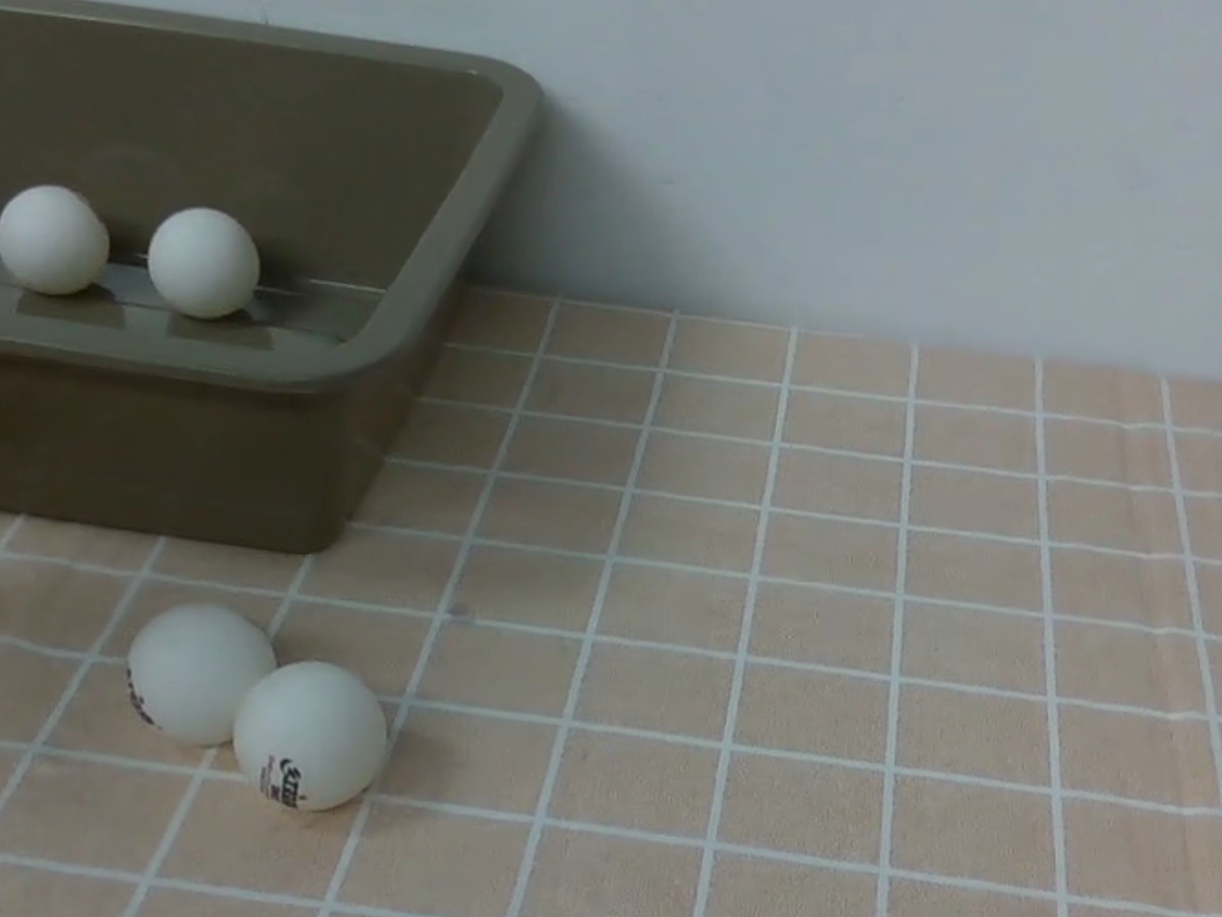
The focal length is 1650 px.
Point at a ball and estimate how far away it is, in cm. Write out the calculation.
Pixel: (313, 733)
Opposite edges: (260, 681), (361, 791)
Span in pixels = √((361 - 260)² + (791 - 681)²) = 149 px
Physical span ≈ 4.0 cm
Depth = focal length × physical span / span in pixels = 1650 × 4.0 / 149 = 44.3 cm
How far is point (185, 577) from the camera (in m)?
0.529
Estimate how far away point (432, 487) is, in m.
0.571
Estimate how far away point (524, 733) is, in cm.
48.5
